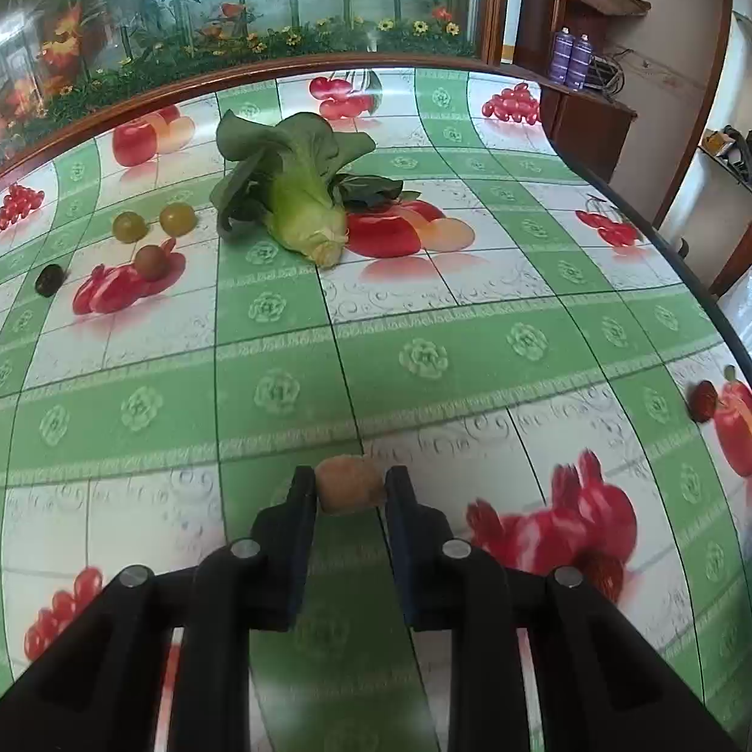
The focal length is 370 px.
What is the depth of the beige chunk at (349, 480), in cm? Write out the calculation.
True size ≈ 2.0 cm
Endpoints: (345, 455), (354, 512)
Apparent size = sqrt((354 - 345)^2 + (512 - 455)^2) = 58 px
Distance = focal length * true size / apparent size = 370 * 2.0 / 58 = 12.8 cm
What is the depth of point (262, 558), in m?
0.075
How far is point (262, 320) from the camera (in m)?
0.185
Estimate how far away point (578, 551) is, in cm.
12.0
